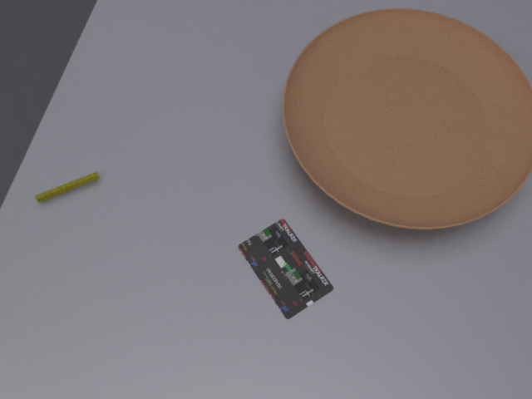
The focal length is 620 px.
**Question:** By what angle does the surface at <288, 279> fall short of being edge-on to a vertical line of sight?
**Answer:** Approx. 90°

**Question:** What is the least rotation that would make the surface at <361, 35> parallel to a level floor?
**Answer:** Approx. 26°

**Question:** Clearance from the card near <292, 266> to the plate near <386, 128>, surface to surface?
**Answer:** Approx. 1.8 inches

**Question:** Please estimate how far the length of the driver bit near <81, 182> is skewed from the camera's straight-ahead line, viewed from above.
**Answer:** Approx. 63°

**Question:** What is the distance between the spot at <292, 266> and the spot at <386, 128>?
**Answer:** Approx. 7.2 inches

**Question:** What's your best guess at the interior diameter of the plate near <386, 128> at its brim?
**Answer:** Approx. 10.2 inches

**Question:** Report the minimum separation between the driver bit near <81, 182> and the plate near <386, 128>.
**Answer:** Approx. 7.6 inches

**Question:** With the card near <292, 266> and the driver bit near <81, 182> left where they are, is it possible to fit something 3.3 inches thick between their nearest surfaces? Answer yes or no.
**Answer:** Yes

